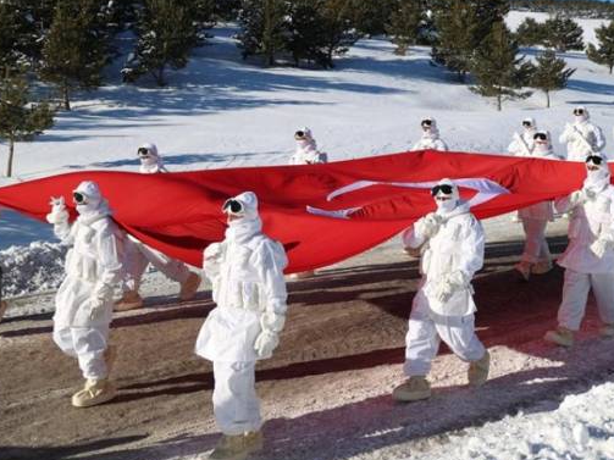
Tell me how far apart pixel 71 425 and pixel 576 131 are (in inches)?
465

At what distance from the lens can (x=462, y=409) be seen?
7577 mm

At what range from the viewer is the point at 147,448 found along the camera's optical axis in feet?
23.3

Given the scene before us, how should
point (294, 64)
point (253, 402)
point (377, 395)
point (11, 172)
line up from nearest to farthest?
point (253, 402)
point (377, 395)
point (11, 172)
point (294, 64)

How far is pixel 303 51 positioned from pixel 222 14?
313 inches

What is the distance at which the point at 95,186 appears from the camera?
331 inches

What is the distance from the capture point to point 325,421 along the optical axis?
7466 millimetres

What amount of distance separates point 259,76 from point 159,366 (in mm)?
37317

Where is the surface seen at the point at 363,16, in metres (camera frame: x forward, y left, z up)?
(59.15, -4.03, 15.25)

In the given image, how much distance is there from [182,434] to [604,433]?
3.52 metres

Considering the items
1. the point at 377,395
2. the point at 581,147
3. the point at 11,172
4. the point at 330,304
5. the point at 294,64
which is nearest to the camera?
the point at 377,395

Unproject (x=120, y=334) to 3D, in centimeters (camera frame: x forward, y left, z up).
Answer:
(1030, 221, -125)

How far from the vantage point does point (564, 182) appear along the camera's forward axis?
1079cm

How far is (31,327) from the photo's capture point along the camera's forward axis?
10698 millimetres

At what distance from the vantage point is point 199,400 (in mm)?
8144

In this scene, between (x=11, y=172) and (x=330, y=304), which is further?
(x=11, y=172)

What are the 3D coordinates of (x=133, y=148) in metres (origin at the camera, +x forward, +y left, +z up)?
(27.46, 5.51, 2.63)

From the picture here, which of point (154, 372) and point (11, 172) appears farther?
point (11, 172)

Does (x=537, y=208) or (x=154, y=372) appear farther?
(x=537, y=208)

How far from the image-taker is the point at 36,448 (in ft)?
23.7

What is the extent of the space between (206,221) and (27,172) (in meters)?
16.1

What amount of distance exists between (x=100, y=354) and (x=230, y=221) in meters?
2.24

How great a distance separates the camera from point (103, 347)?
26.9 feet
